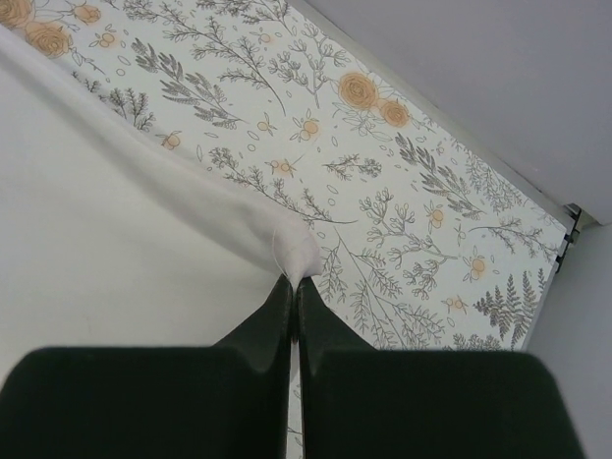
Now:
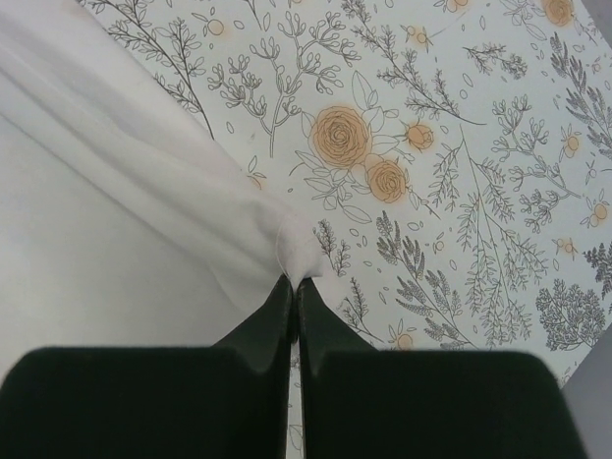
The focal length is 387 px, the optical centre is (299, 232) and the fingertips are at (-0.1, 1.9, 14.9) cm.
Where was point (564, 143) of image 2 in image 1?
[430, 218]
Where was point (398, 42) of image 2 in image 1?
[265, 176]
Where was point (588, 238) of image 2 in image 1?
[474, 291]
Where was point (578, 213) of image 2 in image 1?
[458, 272]
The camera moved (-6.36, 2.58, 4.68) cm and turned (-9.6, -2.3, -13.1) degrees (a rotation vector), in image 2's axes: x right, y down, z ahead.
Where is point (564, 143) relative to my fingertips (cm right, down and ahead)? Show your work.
Same point in image 1: (430, 218)
Lens distortion: small
With the camera's turn undone = (430, 218) rotated by (9.6, 2.3, 13.1) degrees = (457, 185)
Parallax in x = 457 - 564 = -107 px
Pixels from centre = 457 - 299 = 158 px
Depth = (focal length * move right - pixels from centre * move ahead) / parallax = (387 * (-6.36) - 158 * 4.68) / (-107) = (-2461.32 - 739.44) / (-107) = -3200.76 / (-107) = 29.9 cm
Right of the camera ~ 20.8 cm
Down from the camera ~ -6.9 cm
Offset = (right, down, depth) - fingertips = (20.8, -6.9, 29.9) - (-0.1, 1.9, 14.9) = (20.9, -8.8, 15.0) cm
Would closing now pinch that exact spot? no
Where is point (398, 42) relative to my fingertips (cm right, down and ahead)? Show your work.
Same point in image 1: (265, 176)
Lens distortion: small
With the camera's turn undone = (265, 176) rotated by (9.6, 2.3, 13.1) degrees = (301, 103)
Parallax in x = 301 - 398 = -97 px
Pixels from centre = 301 - 299 = 2 px
Depth = (focal length * move right - pixels from centre * move ahead) / parallax = (387 * (-6.36) - 2 * 4.68) / (-97) = (-2461.32 - 9.36) / (-97) = -2470.68 / (-97) = 25.5 cm
Right of the camera = (x - centre x) * depth / focal length = (398 - 299) * 25.5 / 387 = 6.5 cm
Down from the camera = (y - centre y) * depth / focal length = (42 - 232) * 25.5 / 387 = -12.5 cm
Offset = (right, down, depth) - fingertips = (6.5, -12.5, 25.5) - (-0.1, 1.9, 14.9) = (6.6, -14.4, 10.6) cm
Would closing now pinch that exact spot? no
